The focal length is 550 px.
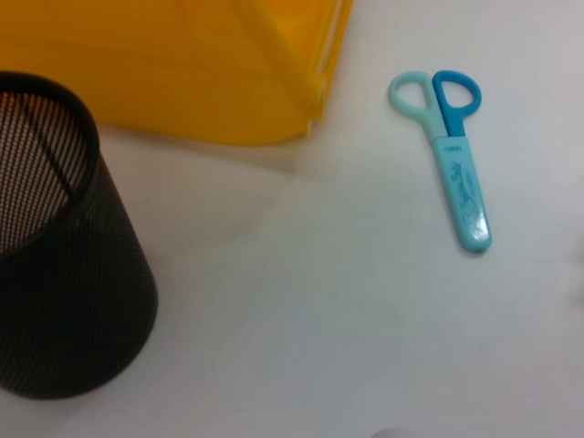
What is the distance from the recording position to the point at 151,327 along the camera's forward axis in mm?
253

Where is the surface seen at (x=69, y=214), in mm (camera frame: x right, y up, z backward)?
(-62, 2, -161)

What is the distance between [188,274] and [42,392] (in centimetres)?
8.0

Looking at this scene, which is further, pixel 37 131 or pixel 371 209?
pixel 371 209

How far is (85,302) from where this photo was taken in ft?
0.634

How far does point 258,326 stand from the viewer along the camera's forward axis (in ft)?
0.834

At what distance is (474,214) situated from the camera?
0.279 metres

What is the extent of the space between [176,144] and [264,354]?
0.443ft

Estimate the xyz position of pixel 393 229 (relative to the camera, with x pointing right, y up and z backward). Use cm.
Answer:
(5.5, -0.4, -28.4)

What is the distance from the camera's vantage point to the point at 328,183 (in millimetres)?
300

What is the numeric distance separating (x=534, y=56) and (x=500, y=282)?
17.3 cm

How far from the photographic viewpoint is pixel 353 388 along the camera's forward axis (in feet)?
0.780

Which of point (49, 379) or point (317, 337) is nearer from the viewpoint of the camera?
point (49, 379)

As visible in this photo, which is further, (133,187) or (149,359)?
(133,187)

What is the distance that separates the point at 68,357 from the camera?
0.691 ft

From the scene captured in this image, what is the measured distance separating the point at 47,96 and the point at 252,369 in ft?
0.447

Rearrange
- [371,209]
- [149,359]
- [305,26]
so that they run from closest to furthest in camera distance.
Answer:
[149,359], [371,209], [305,26]

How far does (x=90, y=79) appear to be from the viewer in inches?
11.35

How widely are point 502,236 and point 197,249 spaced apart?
0.153 metres

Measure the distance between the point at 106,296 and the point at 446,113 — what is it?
214 mm

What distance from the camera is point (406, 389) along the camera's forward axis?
0.779 feet

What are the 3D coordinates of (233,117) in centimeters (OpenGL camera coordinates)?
(-2.7, 5.4, -28.8)

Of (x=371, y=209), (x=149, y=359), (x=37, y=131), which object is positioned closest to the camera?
(x=37, y=131)
